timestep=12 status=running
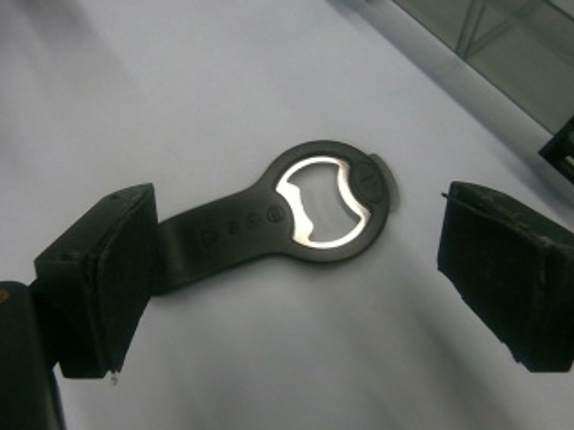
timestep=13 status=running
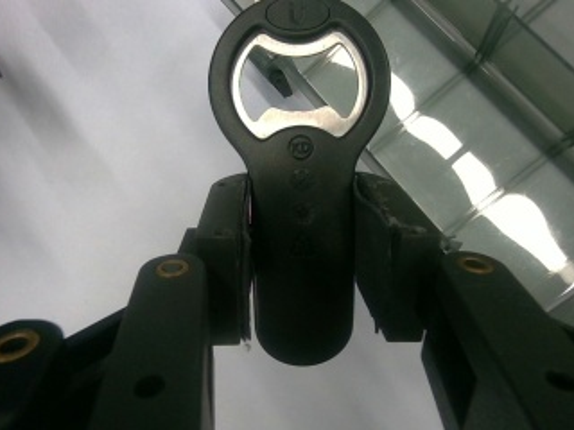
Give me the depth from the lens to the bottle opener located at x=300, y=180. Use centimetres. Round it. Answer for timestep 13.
9
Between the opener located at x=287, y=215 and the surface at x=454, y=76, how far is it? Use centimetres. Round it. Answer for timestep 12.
8
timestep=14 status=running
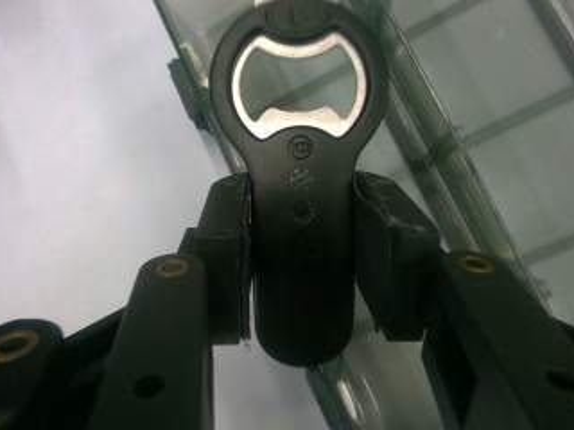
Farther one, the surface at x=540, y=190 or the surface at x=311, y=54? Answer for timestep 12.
surface at x=311, y=54
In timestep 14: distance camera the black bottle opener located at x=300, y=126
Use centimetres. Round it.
9
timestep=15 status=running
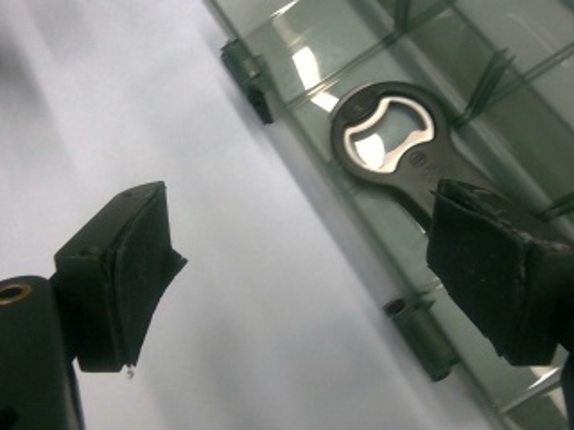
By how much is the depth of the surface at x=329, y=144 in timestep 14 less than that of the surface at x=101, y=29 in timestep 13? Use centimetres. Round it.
14
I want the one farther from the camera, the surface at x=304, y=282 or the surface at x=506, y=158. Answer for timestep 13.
surface at x=506, y=158
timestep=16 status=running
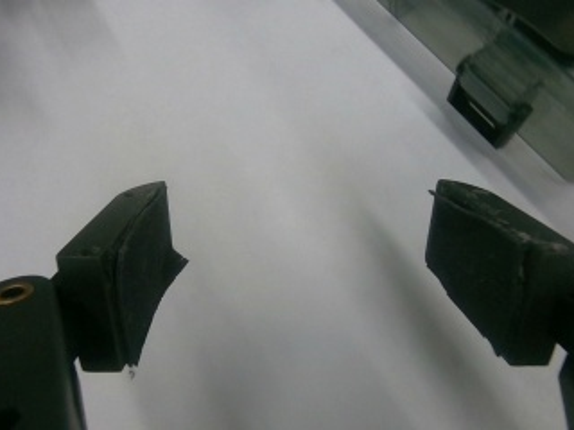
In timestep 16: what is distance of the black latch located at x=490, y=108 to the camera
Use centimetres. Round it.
13
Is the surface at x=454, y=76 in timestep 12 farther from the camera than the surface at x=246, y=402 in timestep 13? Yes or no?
No
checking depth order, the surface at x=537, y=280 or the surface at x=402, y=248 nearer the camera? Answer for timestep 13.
surface at x=402, y=248
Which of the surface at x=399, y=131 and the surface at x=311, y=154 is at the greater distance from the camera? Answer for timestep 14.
surface at x=399, y=131
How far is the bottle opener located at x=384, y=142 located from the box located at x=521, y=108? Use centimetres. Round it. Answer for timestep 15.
5
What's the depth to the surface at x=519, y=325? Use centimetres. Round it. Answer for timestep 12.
8
